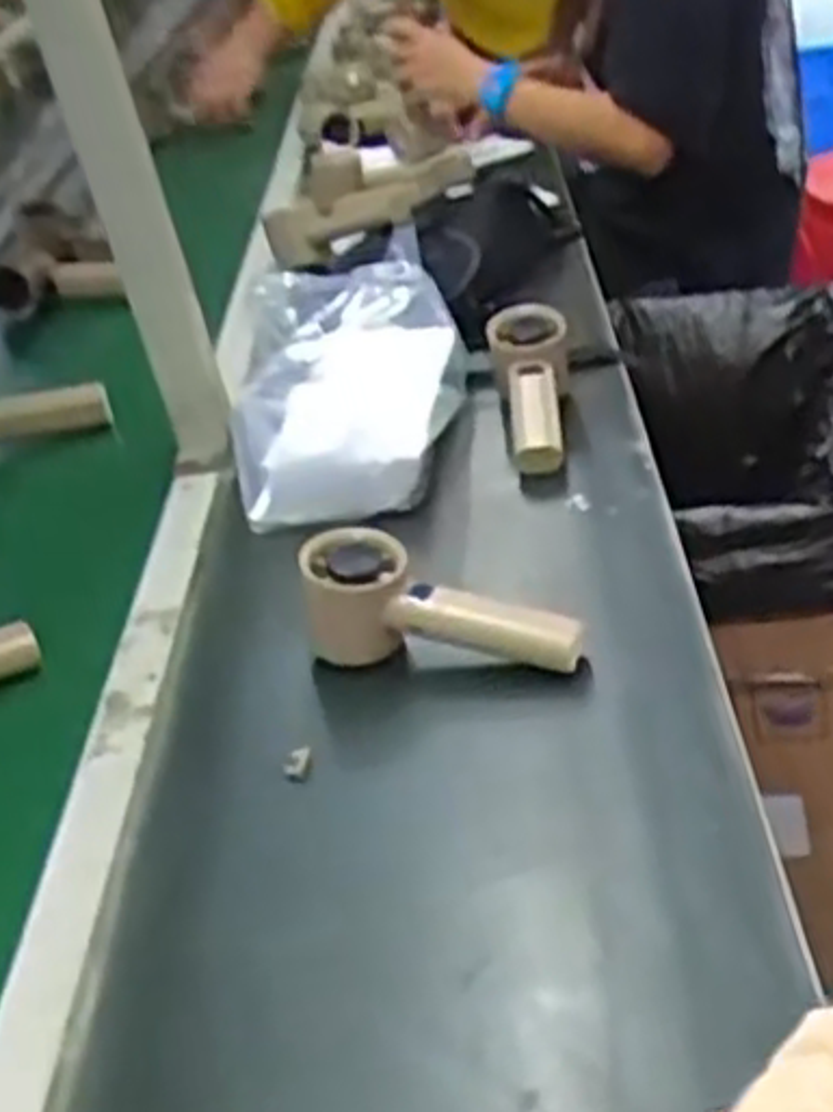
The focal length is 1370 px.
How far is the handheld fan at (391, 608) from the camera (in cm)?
76.1
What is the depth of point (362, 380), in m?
0.975
